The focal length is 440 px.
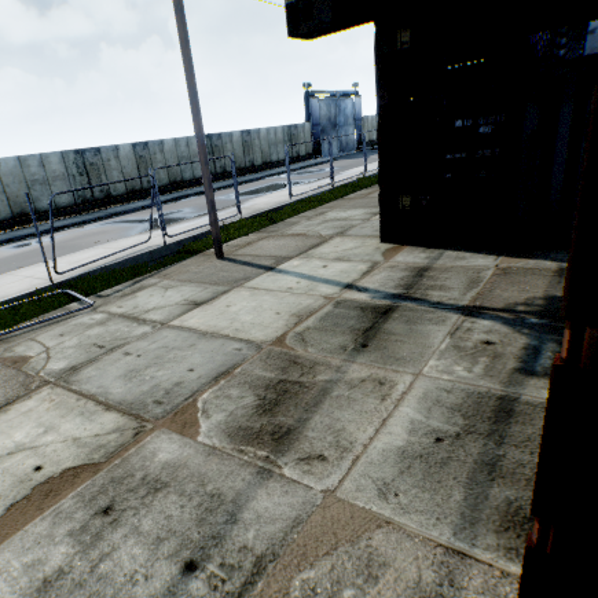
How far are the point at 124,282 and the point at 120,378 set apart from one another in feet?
16.7

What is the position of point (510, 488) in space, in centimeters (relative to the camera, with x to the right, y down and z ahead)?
(148, 136, 323)

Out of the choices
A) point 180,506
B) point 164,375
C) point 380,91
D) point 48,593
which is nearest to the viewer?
point 48,593

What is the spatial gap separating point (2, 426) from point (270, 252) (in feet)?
23.7

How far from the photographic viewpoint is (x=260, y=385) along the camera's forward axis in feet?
15.9

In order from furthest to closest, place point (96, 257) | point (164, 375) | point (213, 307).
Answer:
point (96, 257) > point (213, 307) > point (164, 375)

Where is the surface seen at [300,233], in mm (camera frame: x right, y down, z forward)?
(-21, -1796, 12432)

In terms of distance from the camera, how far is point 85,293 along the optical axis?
30.2 ft

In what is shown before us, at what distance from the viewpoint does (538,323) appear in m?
5.73

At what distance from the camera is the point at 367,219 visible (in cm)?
1318

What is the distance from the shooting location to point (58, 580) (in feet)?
8.66

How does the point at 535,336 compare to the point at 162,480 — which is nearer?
the point at 162,480

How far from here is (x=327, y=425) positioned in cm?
406

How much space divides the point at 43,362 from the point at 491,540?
19.0ft

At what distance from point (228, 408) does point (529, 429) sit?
2.70 metres

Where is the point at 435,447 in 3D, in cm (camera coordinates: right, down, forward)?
(110, 123, 369)

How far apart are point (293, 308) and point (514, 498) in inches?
170

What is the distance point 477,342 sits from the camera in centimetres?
538

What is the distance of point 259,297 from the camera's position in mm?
7643

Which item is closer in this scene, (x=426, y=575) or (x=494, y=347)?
(x=426, y=575)

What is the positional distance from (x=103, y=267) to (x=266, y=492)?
966 cm

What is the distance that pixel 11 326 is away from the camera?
25.3 ft

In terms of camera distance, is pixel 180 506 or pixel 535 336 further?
pixel 535 336
